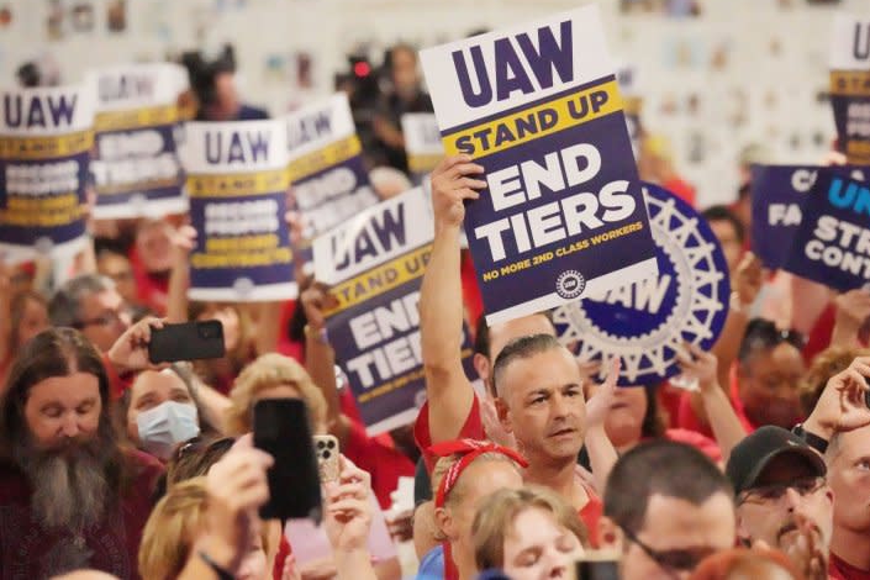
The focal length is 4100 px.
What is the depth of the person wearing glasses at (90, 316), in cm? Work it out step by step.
Edge pixels: (57, 289), (128, 328)
True size: about 28.7 cm
Size in pixels = sqrt((128 - 57)^2 + (328 - 289)^2) = 81 px
Depth = focal length * true size / size in pixels = 4100 * 28.7 / 81 = 1452.7 cm
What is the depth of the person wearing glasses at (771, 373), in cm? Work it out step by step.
Edge pixels: (760, 318), (756, 428)
True size: about 36.8 cm
Size in pixels = sqrt((760 - 756)^2 + (428 - 318)^2) = 110 px
Depth = focal length * true size / size in pixels = 4100 * 36.8 / 110 = 1371.6 cm
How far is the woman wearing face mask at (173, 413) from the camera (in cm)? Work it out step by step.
Edge pixels: (135, 374), (172, 454)
True size: about 25.4 cm
Size in pixels = sqrt((172 - 135)^2 + (454 - 374)^2) = 88 px
Depth = focal length * true size / size in pixels = 4100 * 25.4 / 88 = 1183.4 cm
